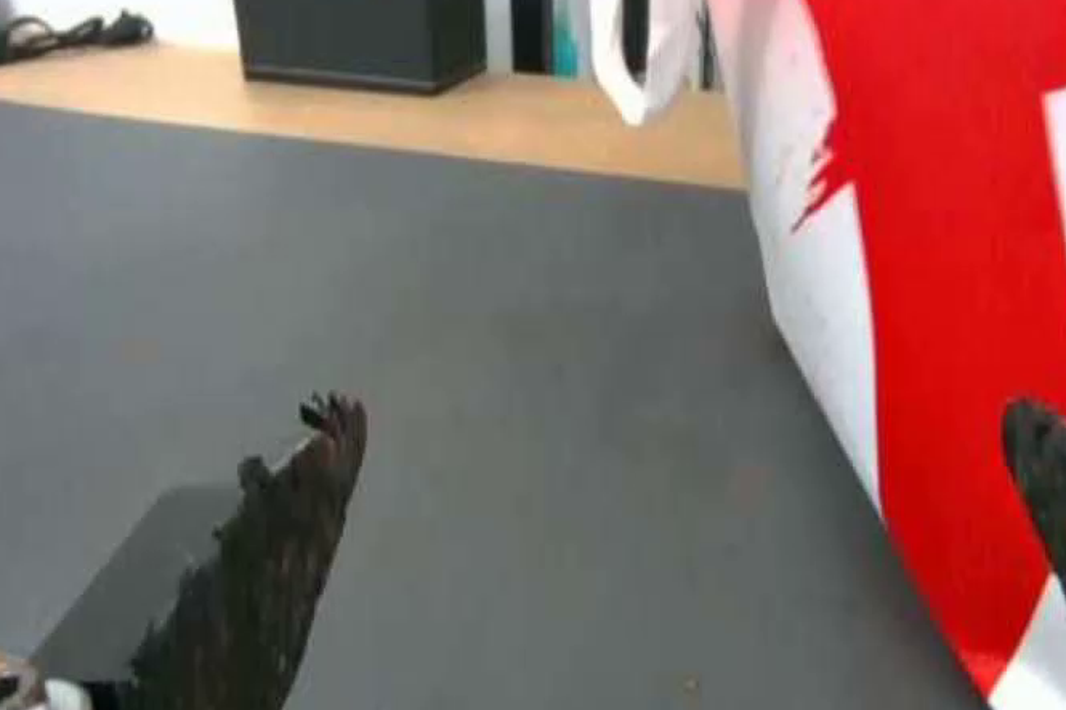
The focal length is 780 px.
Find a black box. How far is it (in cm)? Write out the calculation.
Position in the image: (358, 13)
Endpoints: (236, 10), (483, 15)
Span in the image = sqrt((483 - 236)^2 + (15 - 10)^2) = 247 px
Real span: about 22.8 cm
Depth = focal length * real span / span in the image = 780 * 22.8 / 247 = 72.0 cm
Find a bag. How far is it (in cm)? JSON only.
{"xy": [1063, 96], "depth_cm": 14.8}
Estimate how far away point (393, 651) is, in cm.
22.9
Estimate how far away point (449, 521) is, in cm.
27.3
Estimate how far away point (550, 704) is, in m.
0.217
